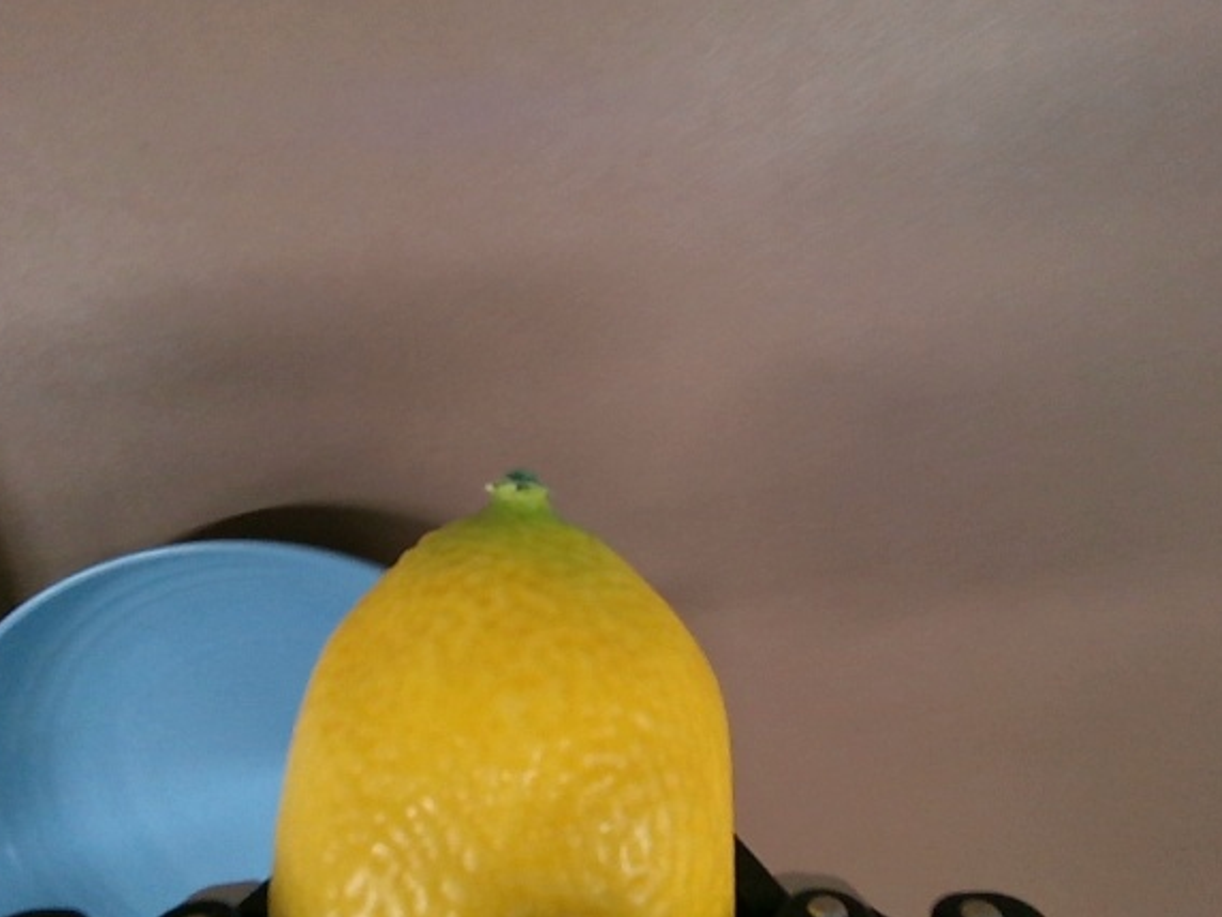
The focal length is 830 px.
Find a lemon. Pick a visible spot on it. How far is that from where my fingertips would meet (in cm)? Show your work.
Where the fingertips would meet: at (533, 813), depth ≈ 16.4 cm
Lemon: at (505, 834), depth ≈ 9.0 cm
Forward = object depth - fingertip depth = 9.0 - 16.4 = -7.4 cm
Right of the fingertips ≈ 0.2 cm
Down from the fingertips ≈ -2.5 cm
Distance = sqrt(forward^2 + right^2 + down^2) = sqrt((-7.4)^2 + 0.2^2 + (-2.5)^2) = 7.8 cm
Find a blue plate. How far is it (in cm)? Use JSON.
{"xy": [110, 744], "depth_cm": 26.0}
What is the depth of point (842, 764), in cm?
28.0
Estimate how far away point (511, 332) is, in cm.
22.8
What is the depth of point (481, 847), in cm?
8.9
